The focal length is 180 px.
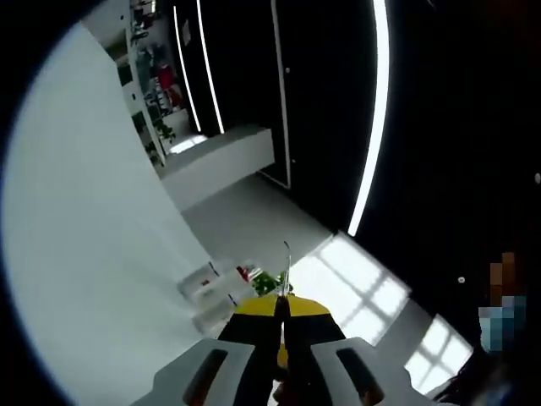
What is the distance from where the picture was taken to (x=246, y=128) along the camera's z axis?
3.031 metres

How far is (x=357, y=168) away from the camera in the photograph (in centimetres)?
224.9

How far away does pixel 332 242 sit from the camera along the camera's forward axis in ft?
9.363

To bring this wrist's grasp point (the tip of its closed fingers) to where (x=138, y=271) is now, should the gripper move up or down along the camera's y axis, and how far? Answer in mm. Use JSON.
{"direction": "down", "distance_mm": 28}

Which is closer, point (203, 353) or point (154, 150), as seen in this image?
point (203, 353)

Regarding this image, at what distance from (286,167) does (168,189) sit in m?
2.099

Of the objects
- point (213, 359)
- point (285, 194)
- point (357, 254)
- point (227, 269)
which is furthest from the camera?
point (285, 194)

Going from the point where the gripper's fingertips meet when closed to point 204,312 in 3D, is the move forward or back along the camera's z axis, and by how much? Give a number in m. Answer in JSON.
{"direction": "forward", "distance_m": 0.124}

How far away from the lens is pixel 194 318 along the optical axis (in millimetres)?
243

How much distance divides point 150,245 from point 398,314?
9.506 feet

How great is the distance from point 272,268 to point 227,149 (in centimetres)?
198.6

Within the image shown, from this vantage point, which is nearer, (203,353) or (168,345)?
(203,353)

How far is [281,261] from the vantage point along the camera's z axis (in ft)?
8.856

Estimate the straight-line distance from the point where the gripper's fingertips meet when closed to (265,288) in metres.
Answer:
0.921

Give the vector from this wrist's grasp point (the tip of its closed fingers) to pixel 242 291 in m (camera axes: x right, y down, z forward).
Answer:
(-0.063, 0.088, 0.170)

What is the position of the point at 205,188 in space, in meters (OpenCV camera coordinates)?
(-1.202, -0.416, 2.755)

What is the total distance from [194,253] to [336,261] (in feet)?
7.577

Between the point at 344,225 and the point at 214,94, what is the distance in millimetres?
4356

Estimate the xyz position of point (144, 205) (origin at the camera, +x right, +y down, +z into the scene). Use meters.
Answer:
(-0.342, -0.019, 0.364)

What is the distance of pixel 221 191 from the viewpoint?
157.66 inches

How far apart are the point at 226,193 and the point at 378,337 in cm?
399.0

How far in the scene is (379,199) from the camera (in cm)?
220.4

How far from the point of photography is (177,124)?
3.995 m

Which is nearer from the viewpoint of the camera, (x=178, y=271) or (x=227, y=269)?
(x=227, y=269)

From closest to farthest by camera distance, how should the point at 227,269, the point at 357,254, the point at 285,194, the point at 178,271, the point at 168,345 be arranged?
the point at 168,345, the point at 227,269, the point at 178,271, the point at 357,254, the point at 285,194

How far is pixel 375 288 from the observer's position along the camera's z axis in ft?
7.249

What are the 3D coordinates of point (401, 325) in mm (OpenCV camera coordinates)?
(1755, 1593, 1730)
